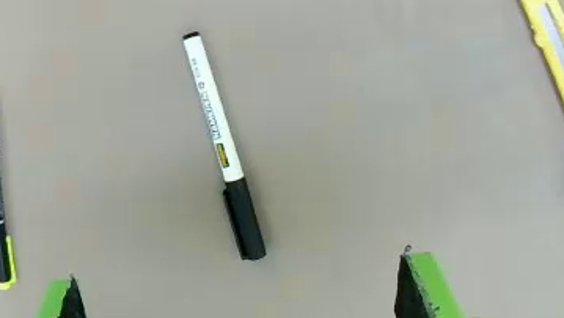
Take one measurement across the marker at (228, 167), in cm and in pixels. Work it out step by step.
Actual size ~ 13.8 cm
Endpoints: (191, 33), (254, 258)
Size in pixels = sqrt((254 - 191)**2 + (258 - 33)**2) = 234 px
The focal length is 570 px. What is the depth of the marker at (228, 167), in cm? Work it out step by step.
Depth = focal length * actual size / size in pixels = 570 * 13.8 / 234 = 33.6 cm
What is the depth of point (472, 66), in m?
0.309
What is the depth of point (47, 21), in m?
0.339
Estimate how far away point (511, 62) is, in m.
0.305
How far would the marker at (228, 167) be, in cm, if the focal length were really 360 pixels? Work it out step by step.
Depth = focal length * actual size / size in pixels = 360 * 13.8 / 234 = 21.2 cm
